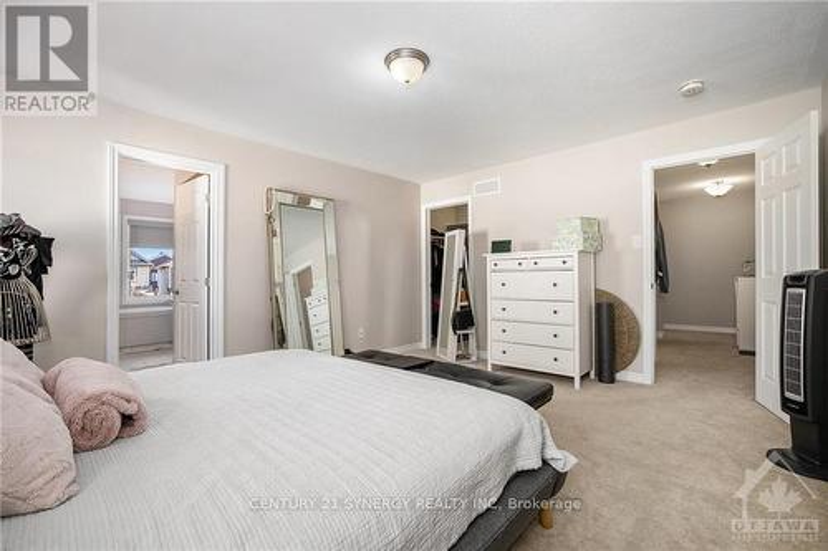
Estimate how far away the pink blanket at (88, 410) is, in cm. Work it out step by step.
Edges: (70, 357), (111, 443)
Actual span ~ 25.3 cm
Apparent span = sqrt((111 - 70)**2 + (443 - 357)**2) = 95 px
Focal length ~ 370 px
Depth = focal length * actual span / apparent span = 370 * 25.3 / 95 = 98.5 cm
